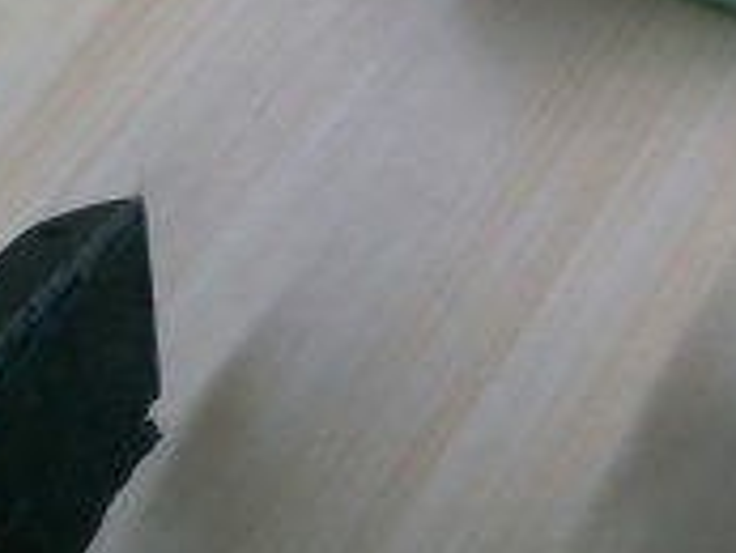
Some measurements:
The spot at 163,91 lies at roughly 0.132 m from the camera.
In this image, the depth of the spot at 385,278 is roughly 0.121 m.
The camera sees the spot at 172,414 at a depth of 0.117 m.
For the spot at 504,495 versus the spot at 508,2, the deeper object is the spot at 508,2.
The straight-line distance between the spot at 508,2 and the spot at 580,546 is 0.077 m.
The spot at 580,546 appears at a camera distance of 0.109 m.
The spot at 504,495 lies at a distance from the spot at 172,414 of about 0.041 m.
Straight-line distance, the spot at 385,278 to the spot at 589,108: 0.038 m.
